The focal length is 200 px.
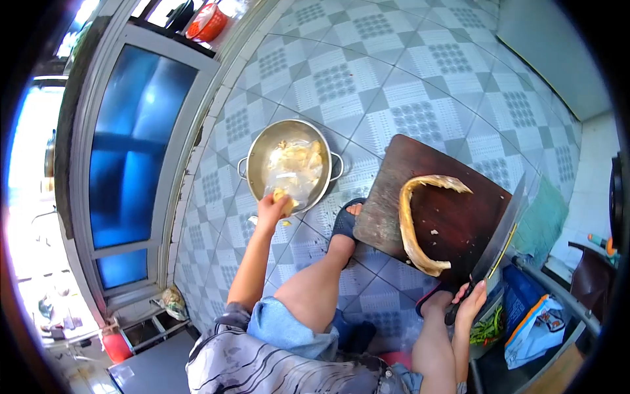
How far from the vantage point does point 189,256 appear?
0.97 metres

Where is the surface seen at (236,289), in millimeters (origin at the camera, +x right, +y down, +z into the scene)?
(-180, 190, 389)

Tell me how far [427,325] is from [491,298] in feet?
1.07

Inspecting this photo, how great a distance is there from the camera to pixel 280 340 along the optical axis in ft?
0.67

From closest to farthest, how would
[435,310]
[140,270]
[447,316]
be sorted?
1. [447,316]
2. [435,310]
3. [140,270]

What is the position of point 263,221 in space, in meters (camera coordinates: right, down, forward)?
(-0.129, 0.043, 0.460)

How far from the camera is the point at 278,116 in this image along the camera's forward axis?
68.9cm

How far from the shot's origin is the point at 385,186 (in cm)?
42.0

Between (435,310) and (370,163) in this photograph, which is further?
(370,163)

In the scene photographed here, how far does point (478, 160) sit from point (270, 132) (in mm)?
674

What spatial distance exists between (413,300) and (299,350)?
1.675ft

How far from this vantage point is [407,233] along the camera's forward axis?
0.35 metres

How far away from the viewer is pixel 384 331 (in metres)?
0.61

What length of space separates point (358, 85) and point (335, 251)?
51.8cm

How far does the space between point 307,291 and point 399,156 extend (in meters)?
0.32

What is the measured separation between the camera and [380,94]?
55.3 centimetres

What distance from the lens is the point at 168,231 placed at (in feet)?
2.96

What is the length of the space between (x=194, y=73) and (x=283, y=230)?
0.75 meters

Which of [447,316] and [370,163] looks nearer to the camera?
[447,316]

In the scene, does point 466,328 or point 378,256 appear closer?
point 466,328

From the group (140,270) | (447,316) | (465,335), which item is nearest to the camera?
(465,335)

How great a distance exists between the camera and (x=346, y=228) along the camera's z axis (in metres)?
0.58

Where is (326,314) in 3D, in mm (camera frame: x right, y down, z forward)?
(13, 183, 295)
